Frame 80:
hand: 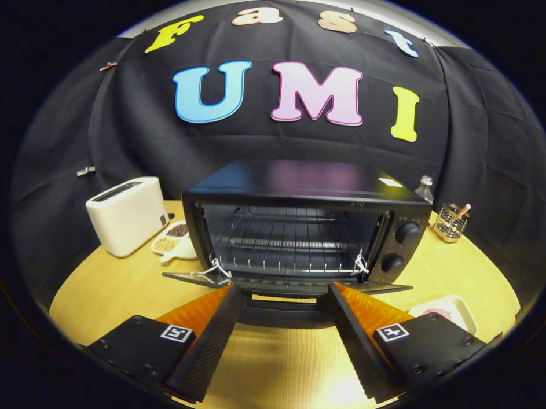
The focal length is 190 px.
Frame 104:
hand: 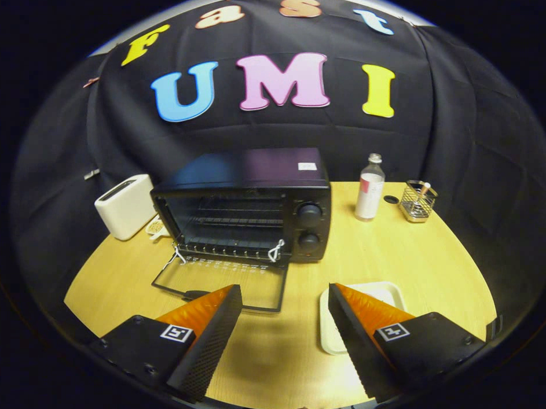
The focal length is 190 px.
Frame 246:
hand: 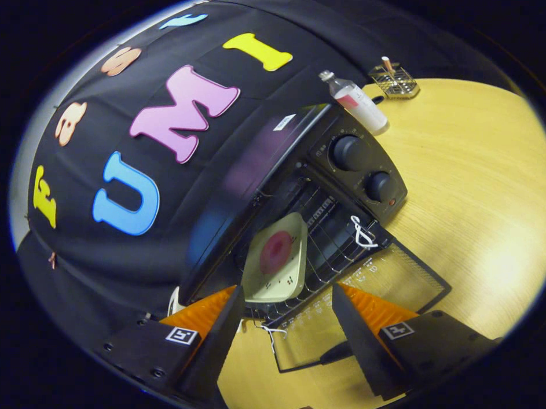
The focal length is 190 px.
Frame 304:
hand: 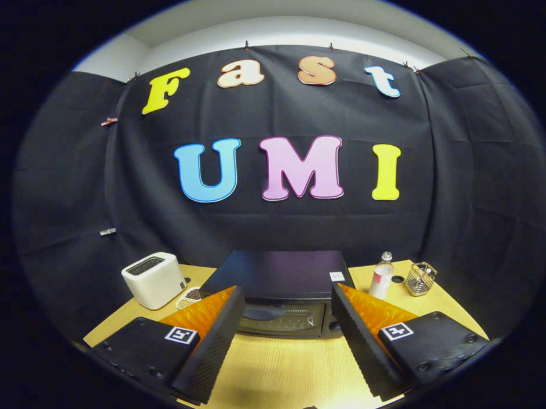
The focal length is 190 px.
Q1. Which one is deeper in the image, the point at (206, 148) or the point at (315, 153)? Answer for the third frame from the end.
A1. The point at (206, 148).

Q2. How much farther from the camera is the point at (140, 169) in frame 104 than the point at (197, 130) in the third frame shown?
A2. 19.7 centimetres.

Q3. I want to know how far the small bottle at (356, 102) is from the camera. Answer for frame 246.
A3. 29.0 centimetres.

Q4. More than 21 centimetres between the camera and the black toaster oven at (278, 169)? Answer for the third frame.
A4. Nope.

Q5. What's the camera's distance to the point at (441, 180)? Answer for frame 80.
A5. 72.2 centimetres.

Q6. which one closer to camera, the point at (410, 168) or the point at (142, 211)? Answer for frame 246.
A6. The point at (410, 168).

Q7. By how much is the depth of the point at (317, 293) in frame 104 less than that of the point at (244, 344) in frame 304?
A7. 4.5 centimetres.

